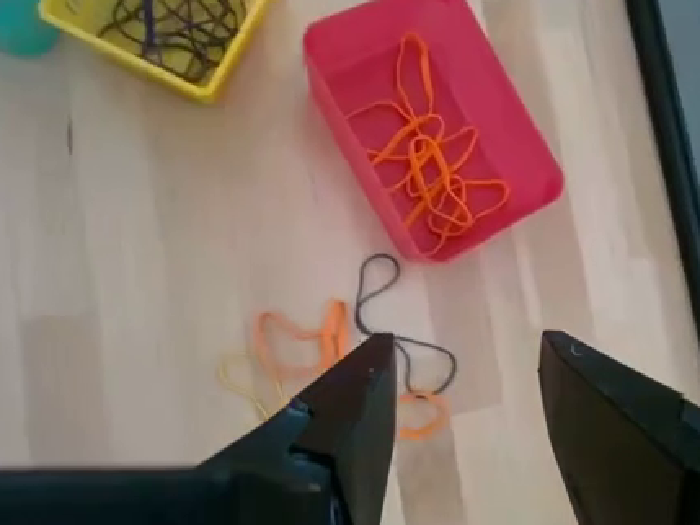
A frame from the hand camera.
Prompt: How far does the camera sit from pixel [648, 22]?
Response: 18.2in

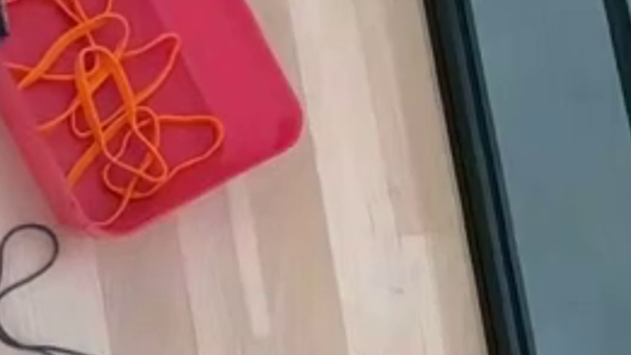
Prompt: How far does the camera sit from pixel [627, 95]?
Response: 69.5in

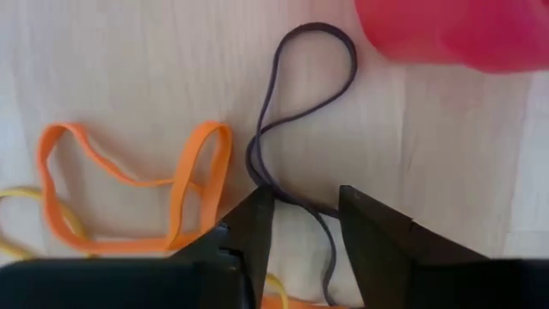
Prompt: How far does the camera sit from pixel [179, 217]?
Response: 3.9in

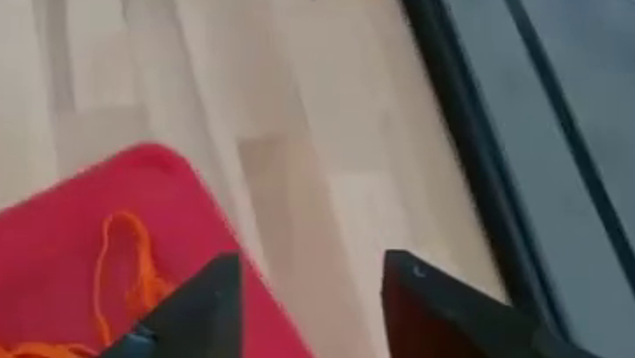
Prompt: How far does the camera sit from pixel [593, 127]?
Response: 65.8in

